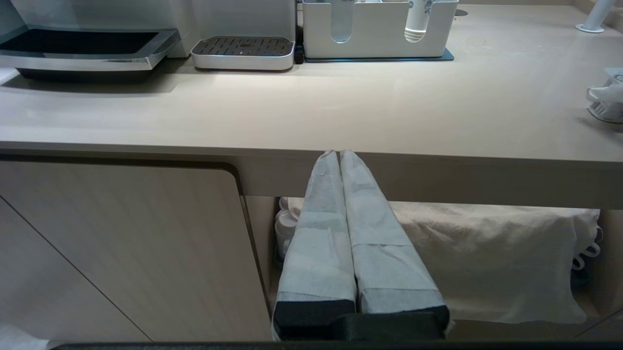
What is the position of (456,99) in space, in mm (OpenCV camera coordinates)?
(238, -132, 521)

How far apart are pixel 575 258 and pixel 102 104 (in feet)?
3.523

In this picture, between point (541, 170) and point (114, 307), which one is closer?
point (541, 170)

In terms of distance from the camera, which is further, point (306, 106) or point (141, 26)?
point (141, 26)

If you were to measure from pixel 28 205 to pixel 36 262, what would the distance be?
233 mm

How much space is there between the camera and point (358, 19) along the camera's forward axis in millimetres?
573

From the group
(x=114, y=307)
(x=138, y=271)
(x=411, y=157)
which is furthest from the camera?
(x=114, y=307)

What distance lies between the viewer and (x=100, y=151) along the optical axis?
0.462m

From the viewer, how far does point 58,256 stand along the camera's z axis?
669mm

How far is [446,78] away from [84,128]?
601 millimetres

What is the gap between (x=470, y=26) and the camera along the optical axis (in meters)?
0.777

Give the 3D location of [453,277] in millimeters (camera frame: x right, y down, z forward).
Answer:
(346, 241, 772)

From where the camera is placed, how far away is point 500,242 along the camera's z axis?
724 mm

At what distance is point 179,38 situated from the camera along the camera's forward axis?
0.598 metres

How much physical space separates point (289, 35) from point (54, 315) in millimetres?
1027

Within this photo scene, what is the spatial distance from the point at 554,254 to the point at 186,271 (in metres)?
0.819

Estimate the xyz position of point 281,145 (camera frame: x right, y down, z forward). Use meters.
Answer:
(-0.042, -0.046, 0.431)

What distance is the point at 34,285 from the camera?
30.82 inches

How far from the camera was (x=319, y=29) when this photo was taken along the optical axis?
58.2cm

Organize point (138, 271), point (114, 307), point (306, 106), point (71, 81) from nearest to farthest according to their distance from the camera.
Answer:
point (306, 106) → point (71, 81) → point (138, 271) → point (114, 307)

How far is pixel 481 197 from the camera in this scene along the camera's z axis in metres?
0.474

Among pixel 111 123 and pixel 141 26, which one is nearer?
pixel 111 123

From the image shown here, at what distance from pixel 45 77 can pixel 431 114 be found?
0.666 metres
